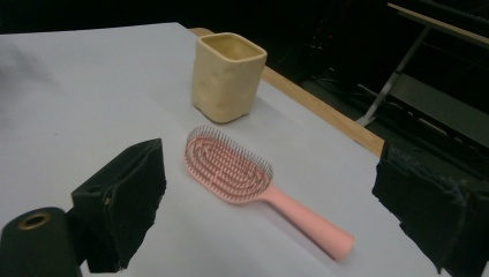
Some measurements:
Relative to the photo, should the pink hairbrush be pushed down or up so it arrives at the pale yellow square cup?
Up.
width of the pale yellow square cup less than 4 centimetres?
No.
